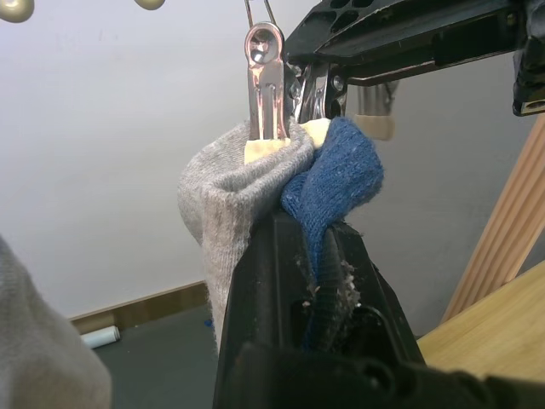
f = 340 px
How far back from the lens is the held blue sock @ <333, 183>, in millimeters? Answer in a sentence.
The held blue sock @ <333, 183> lies at roughly 83 mm from the camera.

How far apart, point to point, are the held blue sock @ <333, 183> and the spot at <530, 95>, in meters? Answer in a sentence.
A string stretched from the held blue sock @ <333, 183> to the spot at <530, 95> would measure 0.073 m.

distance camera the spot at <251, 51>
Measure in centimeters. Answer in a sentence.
From the viewpoint of this photo, the spot at <251, 51> is 11.3 cm away.

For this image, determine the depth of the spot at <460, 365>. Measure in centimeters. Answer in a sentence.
Measured from the camera, the spot at <460, 365> is 27.8 cm away.

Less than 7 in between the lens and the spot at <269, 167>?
yes

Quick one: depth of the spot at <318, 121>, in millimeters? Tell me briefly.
The spot at <318, 121> sits 108 mm from the camera.

